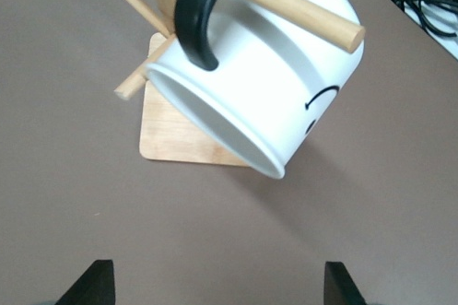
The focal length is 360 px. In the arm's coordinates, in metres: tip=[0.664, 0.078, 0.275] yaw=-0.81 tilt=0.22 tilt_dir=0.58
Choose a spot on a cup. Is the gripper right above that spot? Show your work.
Cup: pixel (262, 82)
Going straight down, the gripper lands at: (225, 225)
Offset right in the image: about 0.020 m
Offset up in the image: about 0.090 m
Image right, in the arm's axes = (cos(yaw), sin(yaw)) = (cos(-0.81), sin(-0.81)) = (0.689, -0.724)
Image up, in the arm's axes = (-sin(yaw), cos(yaw)) = (0.724, 0.689)
Move = offset right * image right + offset up * image up = 0.020 * (0.689, -0.724) + 0.090 * (0.724, 0.689) = (0.079, 0.048) m
Goal = tip + move = (0.664, 0.078) + (0.079, 0.048) = (0.743, 0.126) m
Length of the move = sqrt(0.079^2 + 0.048^2) = 0.092 m
Lined up (within 0.02 m)? 0.092 >= 0.02, so no
